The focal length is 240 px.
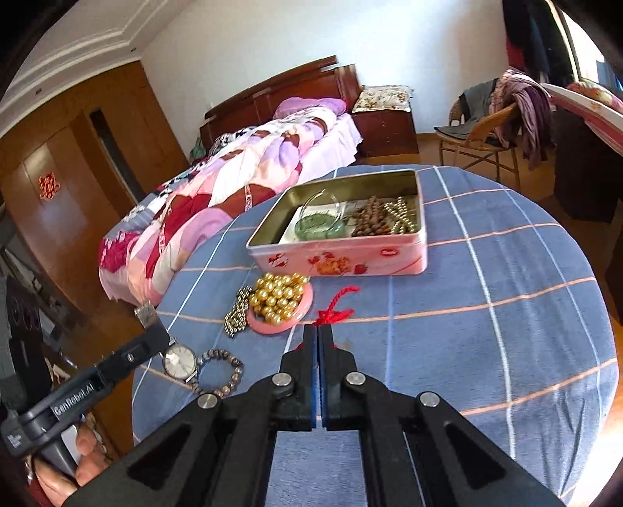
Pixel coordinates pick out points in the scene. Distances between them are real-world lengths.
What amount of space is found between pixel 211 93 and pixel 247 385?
129.26 inches

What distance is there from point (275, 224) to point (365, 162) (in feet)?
6.20

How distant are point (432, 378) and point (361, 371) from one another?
0.183 feet

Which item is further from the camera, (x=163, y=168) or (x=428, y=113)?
(x=163, y=168)

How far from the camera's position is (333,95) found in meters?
1.75

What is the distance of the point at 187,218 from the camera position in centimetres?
84.5

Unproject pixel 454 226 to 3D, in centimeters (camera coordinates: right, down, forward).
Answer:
(16.5, -5.0, 24.4)

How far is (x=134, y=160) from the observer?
2206 millimetres

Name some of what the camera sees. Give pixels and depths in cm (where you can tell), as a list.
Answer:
- pink tin box [343,261]: 23.7 cm
- red cord pendant [333,315]
- pink dish [305,304]: 23.3 cm
- wristwatch [179,357]: 15.8 cm
- round table [506,312]: 14.9 cm
- dark bead strand [238,316]

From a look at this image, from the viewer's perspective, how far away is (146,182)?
2.44m

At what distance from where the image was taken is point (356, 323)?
205 mm

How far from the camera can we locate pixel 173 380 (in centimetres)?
21.1

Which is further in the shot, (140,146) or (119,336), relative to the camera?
(140,146)

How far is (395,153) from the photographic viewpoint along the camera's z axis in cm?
187.4

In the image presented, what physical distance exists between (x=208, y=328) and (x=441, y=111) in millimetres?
2502

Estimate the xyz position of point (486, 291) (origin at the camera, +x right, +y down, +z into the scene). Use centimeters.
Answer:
(15.4, 2.0, 17.3)

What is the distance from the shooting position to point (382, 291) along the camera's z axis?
220mm
